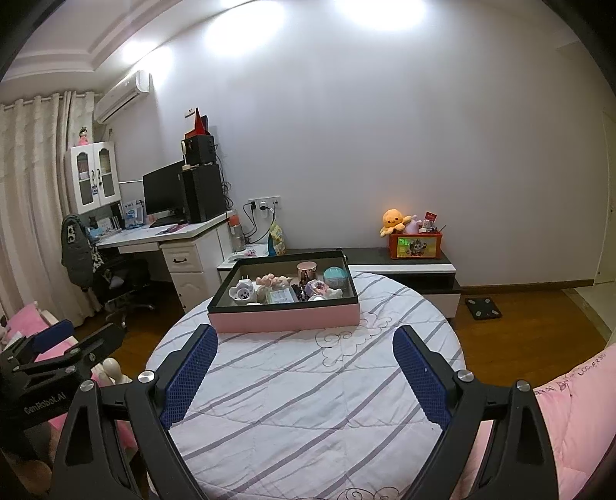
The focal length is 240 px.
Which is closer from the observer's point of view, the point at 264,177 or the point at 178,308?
the point at 264,177

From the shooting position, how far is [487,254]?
1.388 m

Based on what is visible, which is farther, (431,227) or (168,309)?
(168,309)

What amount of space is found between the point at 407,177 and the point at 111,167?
2777 mm

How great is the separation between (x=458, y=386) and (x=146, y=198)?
7.236ft

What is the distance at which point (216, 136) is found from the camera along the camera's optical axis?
1499mm

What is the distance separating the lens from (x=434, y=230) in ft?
4.315

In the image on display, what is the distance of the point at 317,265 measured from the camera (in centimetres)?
61.0

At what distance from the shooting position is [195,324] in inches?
17.80

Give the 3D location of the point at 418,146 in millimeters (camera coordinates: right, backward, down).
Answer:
(738, -1252, -753)

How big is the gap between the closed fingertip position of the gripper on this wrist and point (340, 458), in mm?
189

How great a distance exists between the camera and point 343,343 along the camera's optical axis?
1.220 feet

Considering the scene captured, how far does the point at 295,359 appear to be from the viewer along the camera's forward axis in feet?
1.154

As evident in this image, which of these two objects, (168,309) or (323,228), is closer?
(323,228)

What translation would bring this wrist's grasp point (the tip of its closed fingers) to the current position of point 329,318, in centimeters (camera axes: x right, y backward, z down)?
(4.5, -27.7, 5.8)

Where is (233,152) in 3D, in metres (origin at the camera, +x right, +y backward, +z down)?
(-0.504, -1.526, -0.806)

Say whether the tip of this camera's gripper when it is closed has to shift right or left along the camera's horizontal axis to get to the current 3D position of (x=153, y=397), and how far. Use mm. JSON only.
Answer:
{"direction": "left", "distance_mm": 53}

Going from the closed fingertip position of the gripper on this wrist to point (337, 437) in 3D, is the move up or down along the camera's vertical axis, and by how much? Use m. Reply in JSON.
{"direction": "down", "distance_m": 0.163}

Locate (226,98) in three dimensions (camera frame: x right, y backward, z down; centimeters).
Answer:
(-56.5, -136.8, -121.8)

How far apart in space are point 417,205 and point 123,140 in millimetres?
2767

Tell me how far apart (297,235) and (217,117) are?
109.7cm

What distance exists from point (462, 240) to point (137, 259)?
9.054 ft

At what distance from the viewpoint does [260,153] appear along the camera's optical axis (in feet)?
4.908

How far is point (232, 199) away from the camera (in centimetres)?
167.6

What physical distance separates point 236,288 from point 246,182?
1315mm

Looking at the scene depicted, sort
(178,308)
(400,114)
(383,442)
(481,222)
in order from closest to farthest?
(383,442), (400,114), (481,222), (178,308)

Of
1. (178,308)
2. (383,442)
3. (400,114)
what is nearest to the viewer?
(383,442)
